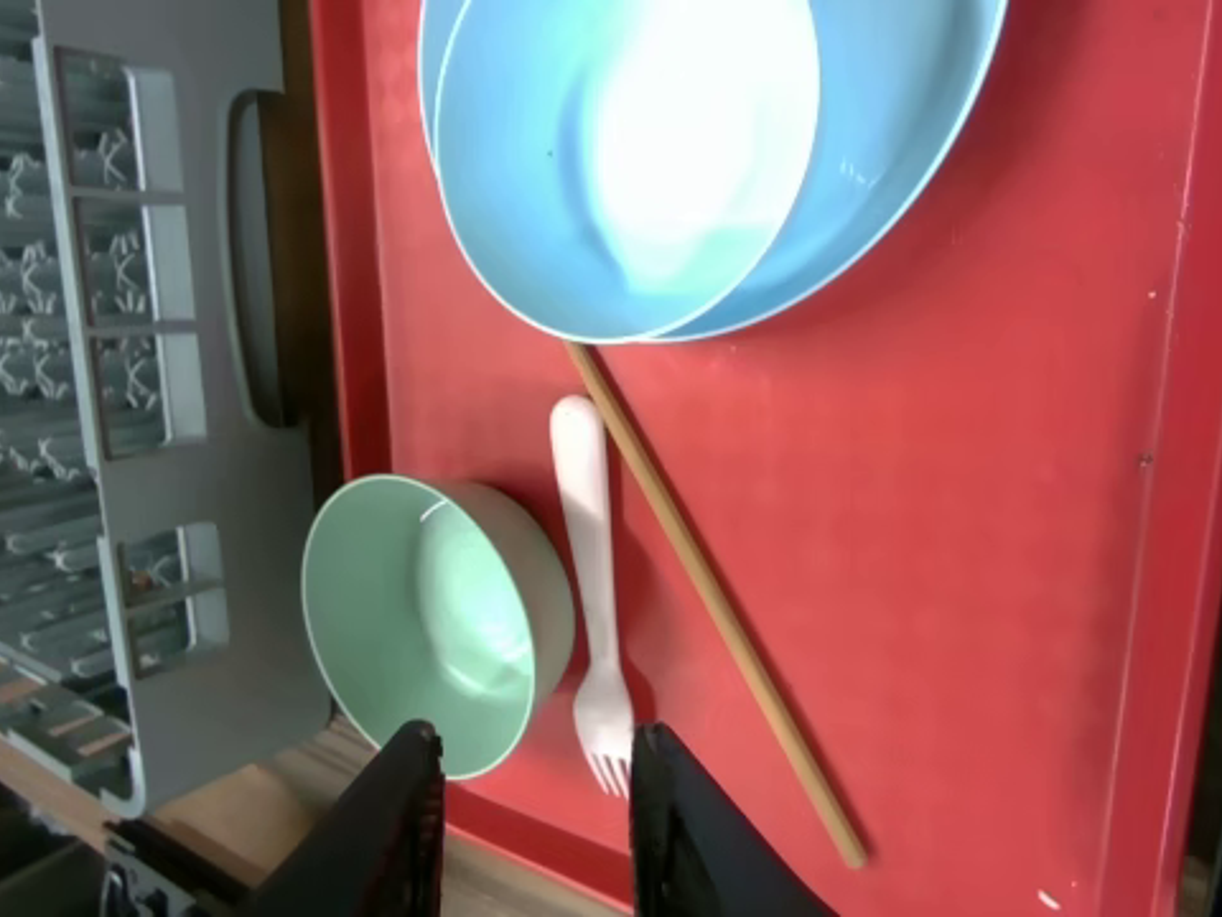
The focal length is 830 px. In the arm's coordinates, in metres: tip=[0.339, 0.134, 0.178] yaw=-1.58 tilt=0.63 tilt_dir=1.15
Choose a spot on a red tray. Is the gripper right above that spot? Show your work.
Red tray: at (945, 447)
Where the gripper would land: (882, 475)
Gap right in the picture ~ 0.016 m
Gap up in the picture ~ 0.010 m
Picture right, in the arm's axes = (cos(yaw), sin(yaw)) = (cos(-1.58), sin(-1.58)) = (-0.009, -1.000)
Picture up, in the arm's axes = (-sin(yaw), cos(yaw)) = (1.000, -0.009)
Move = gap right * picture right + gap up * picture up = 0.016 * (-0.009, -1.000) + 0.010 * (1.000, -0.009) = (0.010, -0.016) m
Goal = tip + move = (0.339, 0.134) + (0.010, -0.016) = (0.349, 0.118) m
Length of the move = sqrt(0.010**2 + (-0.016)**2) = 0.019 m
Lined up (within 0.02 m)? 0.019 < 0.02, so yes
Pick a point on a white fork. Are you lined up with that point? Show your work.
White fork: at (574, 424)
Where the gripper would land: (882, 475)
Gap right in the picture ~ -0.104 m
Gap up in the picture ~ 0.007 m
Picture right, in the arm's axes = (cos(yaw), sin(yaw)) = (cos(-1.58), sin(-1.58)) = (-0.009, -1.000)
Picture up, in the arm's axes = (-sin(yaw), cos(yaw)) = (1.000, -0.009)
Move = gap right * picture right + gap up * picture up = -0.104 * (-0.009, -1.000) + 0.007 * (1.000, -0.009) = (0.008, 0.104) m
Goal = tip + move = (0.339, 0.134) + (0.008, 0.104) = (0.347, 0.238) m
Length of the move = sqrt(0.008**2 + 0.104**2) = 0.104 m
Lined up (within 0.02 m)? 0.104 >= 0.02, so no
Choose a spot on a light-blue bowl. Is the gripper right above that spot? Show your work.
Light-blue bowl: at (630, 105)
Where the gripper would land: (882, 475)
Gap right in the picture ~ -0.086 m
Gap up in the picture ~ 0.113 m
Picture right, in the arm's axes = (cos(yaw), sin(yaw)) = (cos(-1.58), sin(-1.58)) = (-0.009, -1.000)
Picture up, in the arm's axes = (-sin(yaw), cos(yaw)) = (1.000, -0.009)
Move = gap right * picture right + gap up * picture up = -0.086 * (-0.009, -1.000) + 0.113 * (1.000, -0.009) = (0.114, 0.085) m
Goal = tip + move = (0.339, 0.134) + (0.114, 0.085) = (0.453, 0.219) m
Length of the move = sqrt(0.114**2 + 0.085**2) = 0.142 m
Lined up (within 0.02 m)? 0.142 >= 0.02, so no
